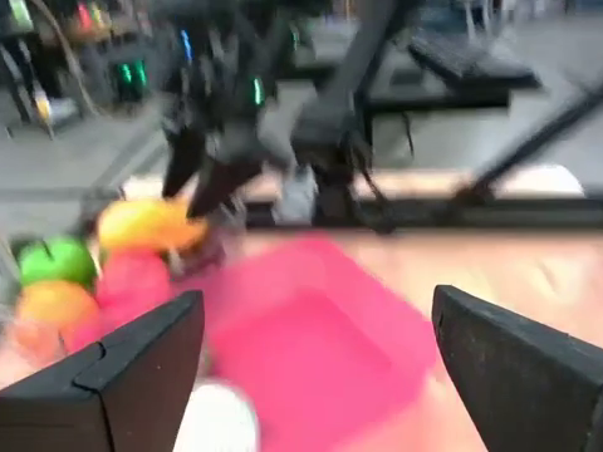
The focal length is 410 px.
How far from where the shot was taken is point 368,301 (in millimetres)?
375

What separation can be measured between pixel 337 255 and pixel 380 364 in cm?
11.0

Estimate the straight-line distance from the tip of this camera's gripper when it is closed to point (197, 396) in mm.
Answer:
247

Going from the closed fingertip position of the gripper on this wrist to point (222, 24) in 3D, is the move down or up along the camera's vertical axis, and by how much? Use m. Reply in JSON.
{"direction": "up", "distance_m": 0.176}

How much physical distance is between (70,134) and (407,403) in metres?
4.22

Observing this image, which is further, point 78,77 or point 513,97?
point 78,77

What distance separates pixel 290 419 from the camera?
0.33m

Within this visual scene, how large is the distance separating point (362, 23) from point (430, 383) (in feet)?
1.33

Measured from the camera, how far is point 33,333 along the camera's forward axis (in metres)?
0.33

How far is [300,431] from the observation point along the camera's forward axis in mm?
316

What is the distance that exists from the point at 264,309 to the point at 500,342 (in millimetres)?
372

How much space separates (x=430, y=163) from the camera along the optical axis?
2.63 metres

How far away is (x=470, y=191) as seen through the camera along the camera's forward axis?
507 mm

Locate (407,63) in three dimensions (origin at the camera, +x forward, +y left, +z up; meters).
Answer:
(1.080, -0.275, 0.424)

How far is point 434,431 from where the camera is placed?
313 millimetres

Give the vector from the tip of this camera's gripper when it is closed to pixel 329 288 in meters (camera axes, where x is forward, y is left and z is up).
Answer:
(0.327, -0.026, -0.046)

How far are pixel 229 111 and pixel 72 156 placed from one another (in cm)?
350.7

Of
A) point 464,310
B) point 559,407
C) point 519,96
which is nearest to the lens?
point 559,407

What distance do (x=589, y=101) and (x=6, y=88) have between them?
14.920ft

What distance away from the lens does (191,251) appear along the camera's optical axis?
447 mm

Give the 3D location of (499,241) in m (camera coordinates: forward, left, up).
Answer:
(0.515, -0.244, -0.020)

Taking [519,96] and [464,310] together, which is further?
[519,96]

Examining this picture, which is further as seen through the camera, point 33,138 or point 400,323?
point 33,138

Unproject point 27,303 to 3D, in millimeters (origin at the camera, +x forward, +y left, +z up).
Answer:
(361, 255, -72)

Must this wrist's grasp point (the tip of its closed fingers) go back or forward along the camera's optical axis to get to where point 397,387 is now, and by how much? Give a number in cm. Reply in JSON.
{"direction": "forward", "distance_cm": 23.7}

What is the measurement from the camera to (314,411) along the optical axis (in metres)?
0.33

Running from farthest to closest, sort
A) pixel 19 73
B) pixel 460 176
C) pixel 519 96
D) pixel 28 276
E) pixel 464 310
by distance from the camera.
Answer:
pixel 19 73
pixel 519 96
pixel 460 176
pixel 28 276
pixel 464 310
